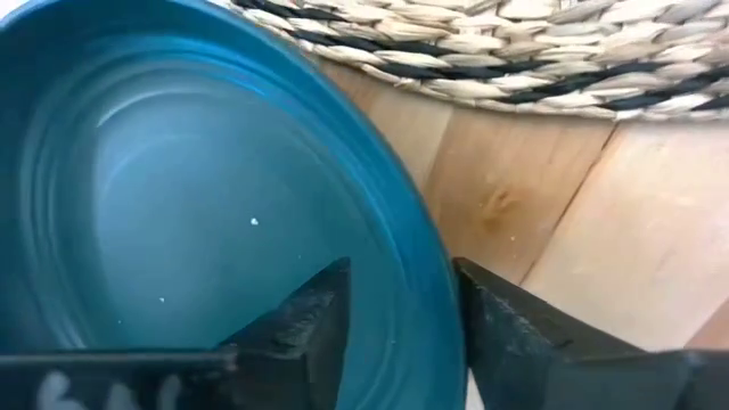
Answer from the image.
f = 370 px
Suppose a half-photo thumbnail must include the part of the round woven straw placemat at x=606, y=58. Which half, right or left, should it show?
right
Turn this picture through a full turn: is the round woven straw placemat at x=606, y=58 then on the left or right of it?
right
